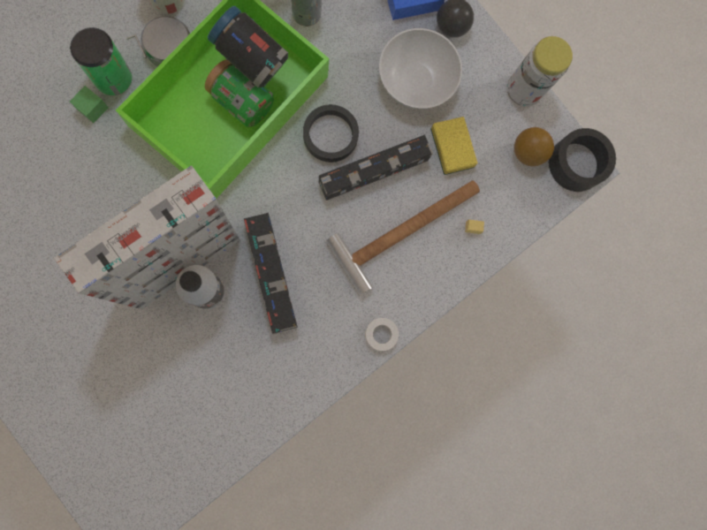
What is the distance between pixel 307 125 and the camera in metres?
1.125

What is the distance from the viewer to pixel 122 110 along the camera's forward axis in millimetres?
1057

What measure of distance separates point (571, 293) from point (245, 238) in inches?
49.32

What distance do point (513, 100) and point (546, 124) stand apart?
7.6 centimetres

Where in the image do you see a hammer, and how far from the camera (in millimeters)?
(394, 236), 1109 millimeters

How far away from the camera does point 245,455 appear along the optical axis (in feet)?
3.504

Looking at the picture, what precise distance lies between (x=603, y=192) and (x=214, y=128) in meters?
1.395

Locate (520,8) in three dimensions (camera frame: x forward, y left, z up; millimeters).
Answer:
(2129, -546, 841)

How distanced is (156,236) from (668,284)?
1753mm

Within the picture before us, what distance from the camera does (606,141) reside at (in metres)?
1.135

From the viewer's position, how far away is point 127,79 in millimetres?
1112

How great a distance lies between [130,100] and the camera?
1.056 metres

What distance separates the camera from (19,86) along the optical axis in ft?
3.679

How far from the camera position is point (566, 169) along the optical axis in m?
1.123

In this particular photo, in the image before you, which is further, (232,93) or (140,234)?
(232,93)

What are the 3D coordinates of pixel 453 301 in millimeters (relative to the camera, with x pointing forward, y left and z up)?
(1127, -174, -64)

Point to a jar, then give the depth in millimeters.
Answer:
(239, 94), 1071 millimeters

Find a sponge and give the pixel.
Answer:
(453, 146)

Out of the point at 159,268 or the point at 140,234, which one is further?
the point at 159,268
